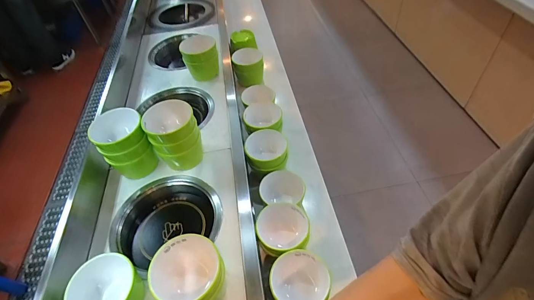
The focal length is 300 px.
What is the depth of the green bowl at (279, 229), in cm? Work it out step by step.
Endpoints: (255, 229), (309, 229)
True size ≈ 11.6 cm
Apparent size = 309 − 255 = 54 px
Distance from the camera = focal length × true size / apparent size = 300 × 11.6 / 54 = 64.4 cm
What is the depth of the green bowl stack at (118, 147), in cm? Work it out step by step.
Endpoints: (109, 109), (138, 179)
True size ≈ 17.2 cm
Apparent size = √((138 − 109)² + (179 − 109)²) = 76 px
Distance from the camera = focal length × true size / apparent size = 300 × 17.2 / 76 = 67.9 cm
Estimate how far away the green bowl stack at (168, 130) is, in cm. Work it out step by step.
Endpoints: (161, 101), (185, 170)
True size ≈ 17.0 cm
Apparent size = √((185 − 161)² + (170 − 101)²) = 73 px
Distance from the camera = focal length × true size / apparent size = 300 × 17.0 / 73 = 69.9 cm
